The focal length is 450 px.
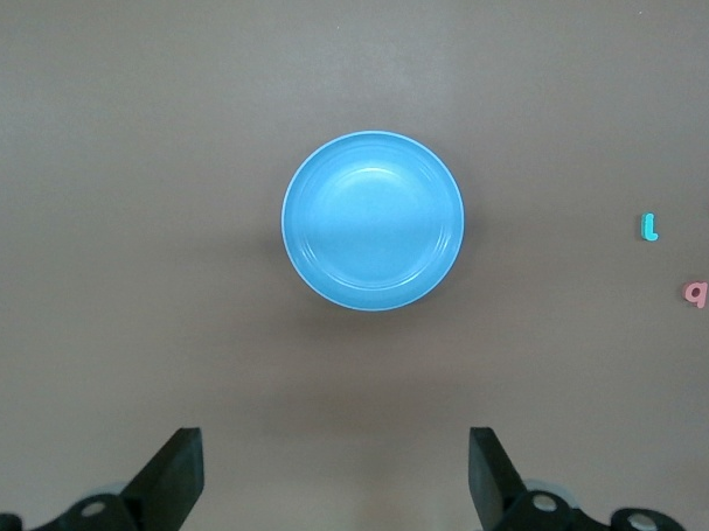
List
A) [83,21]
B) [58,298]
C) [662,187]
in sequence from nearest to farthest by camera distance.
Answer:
[83,21] < [662,187] < [58,298]

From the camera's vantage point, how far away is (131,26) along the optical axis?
1.525 ft

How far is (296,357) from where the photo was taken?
0.554 meters

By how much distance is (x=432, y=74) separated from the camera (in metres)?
0.471

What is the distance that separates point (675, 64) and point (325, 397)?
1.774 feet

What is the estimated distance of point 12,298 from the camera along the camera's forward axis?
541 millimetres

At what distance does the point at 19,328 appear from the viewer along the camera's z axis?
0.550m

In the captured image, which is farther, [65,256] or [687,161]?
[65,256]

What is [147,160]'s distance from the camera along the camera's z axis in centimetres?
49.8

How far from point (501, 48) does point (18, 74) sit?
1.656 ft

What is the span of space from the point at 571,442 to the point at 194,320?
50.4cm

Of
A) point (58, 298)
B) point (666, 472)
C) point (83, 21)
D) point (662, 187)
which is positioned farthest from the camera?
point (666, 472)

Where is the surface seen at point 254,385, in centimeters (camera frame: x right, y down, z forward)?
(-12.5, 15.0, 56.5)

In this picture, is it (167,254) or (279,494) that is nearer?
(167,254)

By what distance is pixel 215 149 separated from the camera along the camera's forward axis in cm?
49.4

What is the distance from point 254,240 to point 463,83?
0.936ft

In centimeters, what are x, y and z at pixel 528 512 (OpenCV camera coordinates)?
(3.9, 5.6, 10.0)

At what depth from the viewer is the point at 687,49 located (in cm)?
46.0

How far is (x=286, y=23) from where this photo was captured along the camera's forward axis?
0.462m

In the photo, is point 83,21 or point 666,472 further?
point 666,472

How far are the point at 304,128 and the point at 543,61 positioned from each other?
10.29 inches

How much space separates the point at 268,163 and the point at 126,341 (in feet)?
0.912

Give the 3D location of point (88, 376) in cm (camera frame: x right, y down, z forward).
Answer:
(-33.0, 13.8, 56.5)
